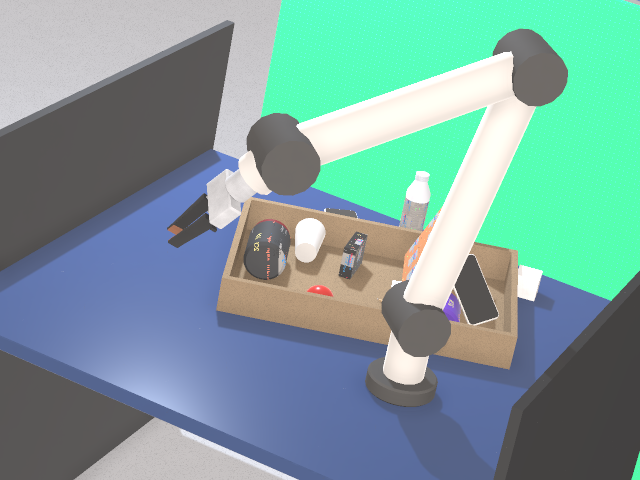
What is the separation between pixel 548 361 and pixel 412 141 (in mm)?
906

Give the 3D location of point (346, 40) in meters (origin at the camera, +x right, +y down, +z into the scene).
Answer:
(0.063, -0.476, 4.869)

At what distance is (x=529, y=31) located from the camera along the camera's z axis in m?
3.69

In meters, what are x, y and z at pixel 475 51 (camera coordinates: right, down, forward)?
(0.360, -0.437, 4.726)

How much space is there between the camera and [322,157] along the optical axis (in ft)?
11.51

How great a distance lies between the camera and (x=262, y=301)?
407.5cm

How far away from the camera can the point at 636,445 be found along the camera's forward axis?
449.0 cm

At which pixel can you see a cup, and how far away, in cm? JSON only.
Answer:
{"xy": [308, 239], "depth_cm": 431.7}

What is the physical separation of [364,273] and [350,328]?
0.948 ft

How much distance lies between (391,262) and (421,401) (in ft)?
1.95

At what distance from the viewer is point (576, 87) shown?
4.64 meters

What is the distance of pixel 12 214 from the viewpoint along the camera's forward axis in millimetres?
4039

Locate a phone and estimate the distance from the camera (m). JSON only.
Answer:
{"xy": [474, 294], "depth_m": 4.134}

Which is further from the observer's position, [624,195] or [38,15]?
[38,15]

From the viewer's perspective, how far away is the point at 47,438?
4.54 meters

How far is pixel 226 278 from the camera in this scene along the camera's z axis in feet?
13.32

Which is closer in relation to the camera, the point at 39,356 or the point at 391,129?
the point at 391,129

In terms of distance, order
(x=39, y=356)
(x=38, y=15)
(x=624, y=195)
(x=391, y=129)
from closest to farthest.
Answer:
(x=391, y=129) < (x=39, y=356) < (x=624, y=195) < (x=38, y=15)

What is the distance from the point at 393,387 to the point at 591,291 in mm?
1059
